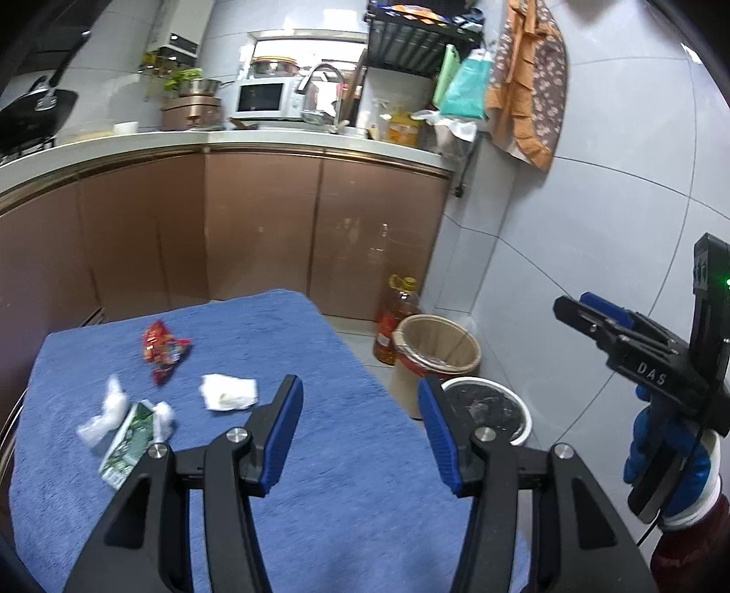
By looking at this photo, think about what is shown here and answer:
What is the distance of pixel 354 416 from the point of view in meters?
0.339

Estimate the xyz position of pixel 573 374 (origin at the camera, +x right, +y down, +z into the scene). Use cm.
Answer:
(44.7, 14.2, 45.2)

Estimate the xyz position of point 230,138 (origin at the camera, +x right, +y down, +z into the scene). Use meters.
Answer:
(-0.467, -0.600, 0.792)

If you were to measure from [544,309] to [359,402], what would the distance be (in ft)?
1.698

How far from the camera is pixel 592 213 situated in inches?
16.50

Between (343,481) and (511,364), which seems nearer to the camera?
(343,481)

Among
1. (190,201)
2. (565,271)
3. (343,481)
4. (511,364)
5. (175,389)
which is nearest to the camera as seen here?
(343,481)

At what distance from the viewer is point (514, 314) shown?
2.329 feet

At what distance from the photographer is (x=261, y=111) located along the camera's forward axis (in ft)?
3.784

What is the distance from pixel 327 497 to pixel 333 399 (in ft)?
0.456

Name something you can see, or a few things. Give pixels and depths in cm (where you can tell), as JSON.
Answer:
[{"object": "red snack wrapper", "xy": [162, 348], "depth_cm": 32.4}, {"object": "beige bin", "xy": [435, 342], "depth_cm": 99.4}, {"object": "oil bottle", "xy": [398, 319]}, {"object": "white trash bin", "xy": [495, 411], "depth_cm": 65.0}, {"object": "green-and-white packet", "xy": [130, 437]}, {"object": "crumpled white tissue", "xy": [226, 393], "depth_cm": 29.9}]

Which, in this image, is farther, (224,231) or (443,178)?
(224,231)

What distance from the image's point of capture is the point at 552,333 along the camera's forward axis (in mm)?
544

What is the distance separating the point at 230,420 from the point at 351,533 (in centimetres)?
19.4

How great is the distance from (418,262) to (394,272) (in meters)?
0.101

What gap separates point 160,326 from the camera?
1.026 ft

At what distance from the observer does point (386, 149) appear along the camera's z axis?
84.1 centimetres

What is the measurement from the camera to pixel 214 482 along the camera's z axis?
5.4 cm
